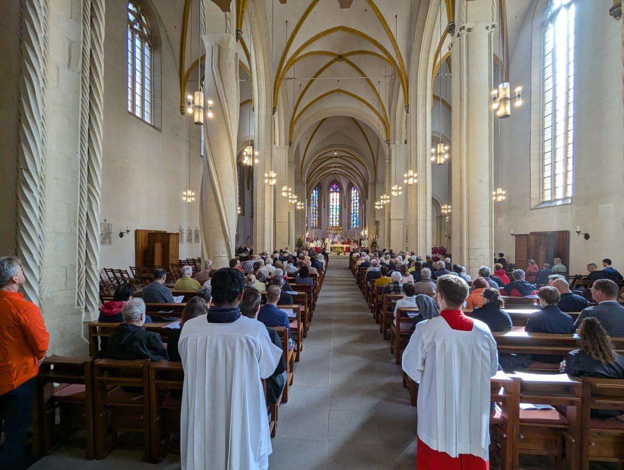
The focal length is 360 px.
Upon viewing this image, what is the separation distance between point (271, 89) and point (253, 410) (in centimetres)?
1656

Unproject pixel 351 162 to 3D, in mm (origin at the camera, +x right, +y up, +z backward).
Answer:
(4674, 8612, -42062)

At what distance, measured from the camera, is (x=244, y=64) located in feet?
57.1

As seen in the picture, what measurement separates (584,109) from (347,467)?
13623 mm

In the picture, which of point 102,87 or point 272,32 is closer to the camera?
point 102,87

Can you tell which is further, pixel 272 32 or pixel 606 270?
pixel 272 32

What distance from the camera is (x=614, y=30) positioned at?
33.6 ft

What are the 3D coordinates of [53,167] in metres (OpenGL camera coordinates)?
(-2.82, 0.73, -3.88)

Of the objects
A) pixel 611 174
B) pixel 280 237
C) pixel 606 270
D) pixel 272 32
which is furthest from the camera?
pixel 280 237

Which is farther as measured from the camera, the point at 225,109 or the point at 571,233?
the point at 571,233

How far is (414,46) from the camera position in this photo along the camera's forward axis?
15.1 m

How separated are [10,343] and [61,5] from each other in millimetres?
3743

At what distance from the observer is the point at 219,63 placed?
871 centimetres

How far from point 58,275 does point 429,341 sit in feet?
13.0

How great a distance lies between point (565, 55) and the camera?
12875 mm

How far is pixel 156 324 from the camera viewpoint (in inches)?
167

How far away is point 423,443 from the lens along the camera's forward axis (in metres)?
2.41

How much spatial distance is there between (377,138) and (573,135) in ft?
61.9

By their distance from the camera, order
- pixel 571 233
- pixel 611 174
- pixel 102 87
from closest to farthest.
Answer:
pixel 102 87 → pixel 611 174 → pixel 571 233

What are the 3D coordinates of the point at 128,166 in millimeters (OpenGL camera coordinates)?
(-6753, 2531, -13141)

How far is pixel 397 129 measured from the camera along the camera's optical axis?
67.6 ft

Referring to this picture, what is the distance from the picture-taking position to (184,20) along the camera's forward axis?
1517 centimetres

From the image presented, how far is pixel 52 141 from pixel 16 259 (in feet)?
6.21
